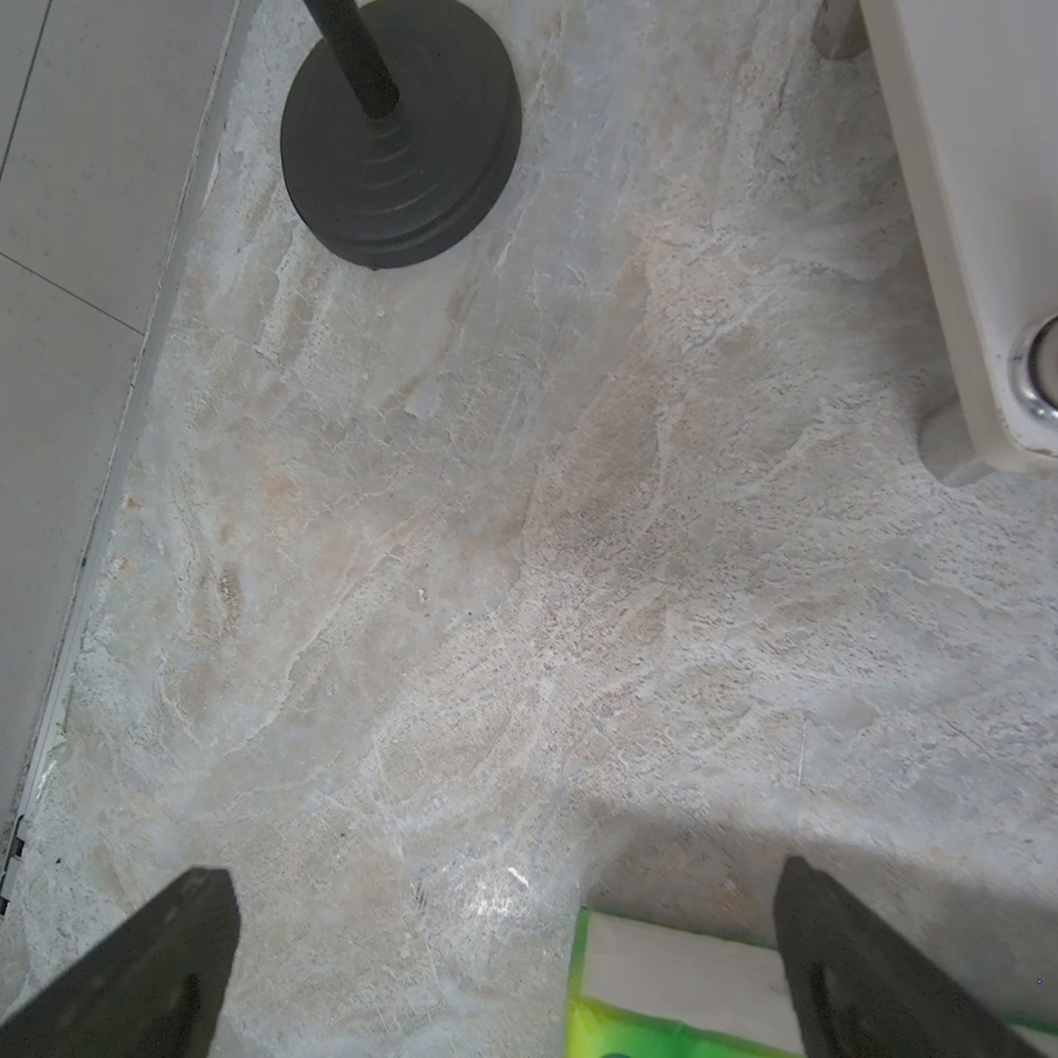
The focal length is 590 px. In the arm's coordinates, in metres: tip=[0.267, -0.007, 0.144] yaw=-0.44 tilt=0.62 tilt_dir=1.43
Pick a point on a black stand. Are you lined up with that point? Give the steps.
Black stand: pixel (399, 134)
Where the gripper would land if lowered straight down: (585, 733)
Offset right in the picture: about -0.071 m
Offset up in the picture: about 0.233 m
Picture right, in the arm's axes = (cos(yaw), sin(yaw)) = (cos(-0.44), sin(-0.44)) = (0.905, -0.426)
Picture up, in the arm's axes = (-sin(yaw), cos(yaw)) = (0.426, 0.905)
Move = offset right * picture right + offset up * picture up = -0.071 * (0.905, -0.426) + 0.233 * (0.426, 0.905) = (0.035, 0.241) m
Target = tip + move = (0.267, -0.007) + (0.035, 0.241) = (0.302, 0.234) m
Length of the move = sqrt(0.035^2 + 0.241^2) = 0.244 m
Lined up (within 0.02 m)? 0.244 >= 0.02, so no
